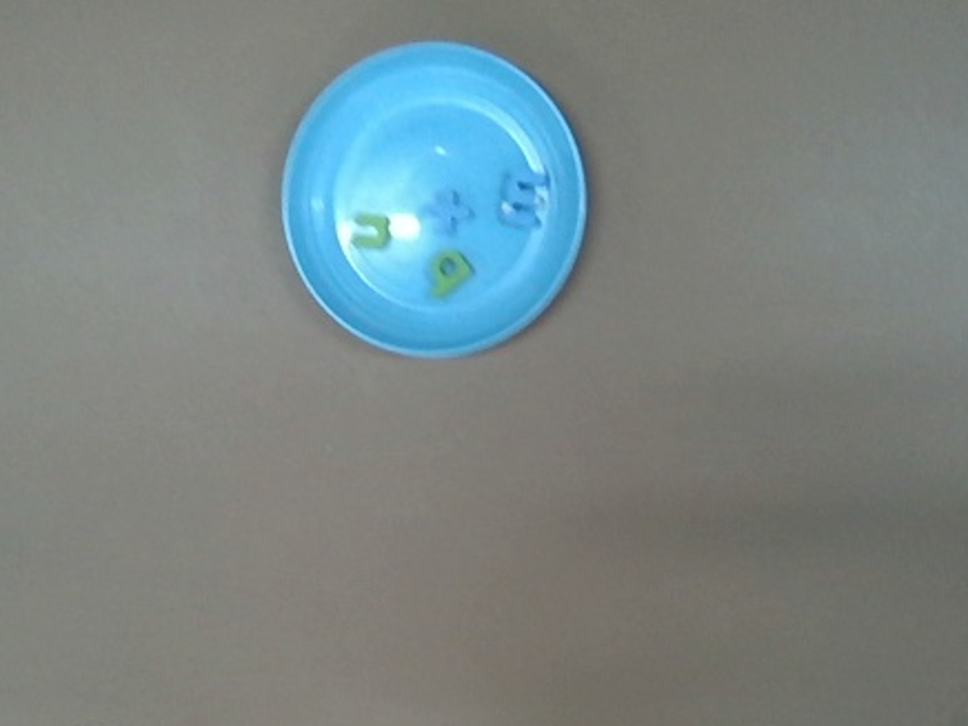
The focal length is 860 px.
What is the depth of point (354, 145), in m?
0.58
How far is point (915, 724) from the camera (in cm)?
62.7
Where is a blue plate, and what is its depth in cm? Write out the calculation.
Position in the image: (434, 172)
Opposite edges: (325, 91), (542, 308)
Apparent size = √((542 - 325)² + (308 - 91)²) = 307 px
Actual size ≈ 20.0 cm
Depth = focal length × actual size / apparent size = 860 × 20.0 / 307 = 56.0 cm
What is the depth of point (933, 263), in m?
0.57
